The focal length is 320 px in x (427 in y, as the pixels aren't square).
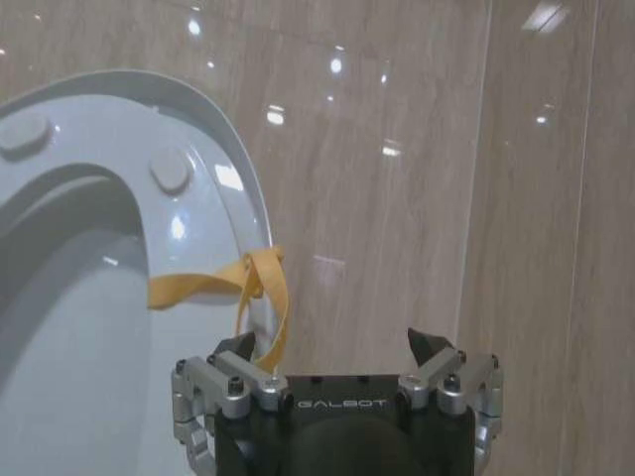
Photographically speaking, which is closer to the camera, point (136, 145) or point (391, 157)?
point (136, 145)

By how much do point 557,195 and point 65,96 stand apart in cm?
55.4

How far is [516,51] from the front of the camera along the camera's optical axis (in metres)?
0.520

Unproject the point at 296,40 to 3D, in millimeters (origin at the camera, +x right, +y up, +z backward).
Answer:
(-45, 269, -559)

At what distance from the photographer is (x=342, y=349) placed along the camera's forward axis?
1.641ft

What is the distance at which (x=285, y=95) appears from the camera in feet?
1.768

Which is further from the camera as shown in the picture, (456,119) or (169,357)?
(456,119)

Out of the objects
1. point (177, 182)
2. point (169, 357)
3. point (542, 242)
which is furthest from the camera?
point (542, 242)

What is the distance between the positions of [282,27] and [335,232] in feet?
0.981

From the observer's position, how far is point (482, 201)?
1.653 feet

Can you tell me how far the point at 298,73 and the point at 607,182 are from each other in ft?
1.433

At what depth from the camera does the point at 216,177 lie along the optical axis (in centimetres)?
29.6

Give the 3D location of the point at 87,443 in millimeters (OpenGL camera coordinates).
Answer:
(-193, -124, -258)

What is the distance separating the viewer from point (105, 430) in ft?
0.855

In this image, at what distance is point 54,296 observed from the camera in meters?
0.280

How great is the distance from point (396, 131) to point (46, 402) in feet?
1.647

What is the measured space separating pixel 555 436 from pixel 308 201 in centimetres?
37.8

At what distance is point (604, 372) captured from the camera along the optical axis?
291mm

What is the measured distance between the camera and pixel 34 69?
1.772 ft

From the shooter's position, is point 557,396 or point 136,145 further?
point 557,396

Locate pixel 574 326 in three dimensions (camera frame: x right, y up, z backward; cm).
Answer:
(26.5, -6.6, -32.9)

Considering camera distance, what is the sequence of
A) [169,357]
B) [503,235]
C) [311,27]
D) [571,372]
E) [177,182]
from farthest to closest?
[311,27], [503,235], [571,372], [177,182], [169,357]

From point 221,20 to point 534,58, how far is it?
0.514 metres
